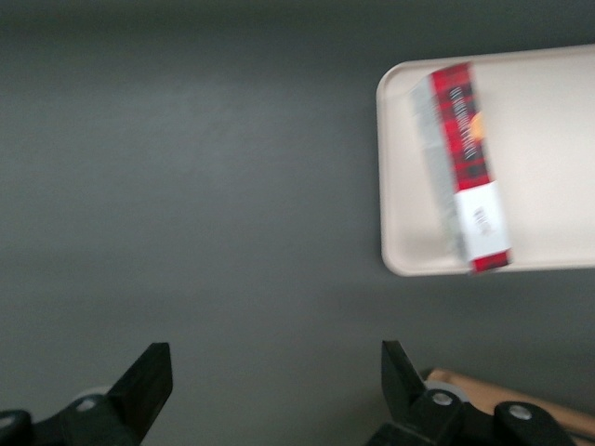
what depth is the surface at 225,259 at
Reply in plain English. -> Roughly 19.7 inches.
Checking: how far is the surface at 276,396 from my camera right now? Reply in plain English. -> About 20.9 inches from the camera.
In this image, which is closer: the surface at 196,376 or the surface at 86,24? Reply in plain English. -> Looks like the surface at 86,24.
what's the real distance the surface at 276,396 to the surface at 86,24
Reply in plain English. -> Close to 22.3 inches.
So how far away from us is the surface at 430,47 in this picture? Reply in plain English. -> Somewhere near 17.1 inches.
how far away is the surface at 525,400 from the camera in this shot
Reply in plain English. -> The depth is 19.2 inches.
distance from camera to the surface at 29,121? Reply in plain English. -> 19.2 inches.
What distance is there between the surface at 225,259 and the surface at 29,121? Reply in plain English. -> 12.8 inches
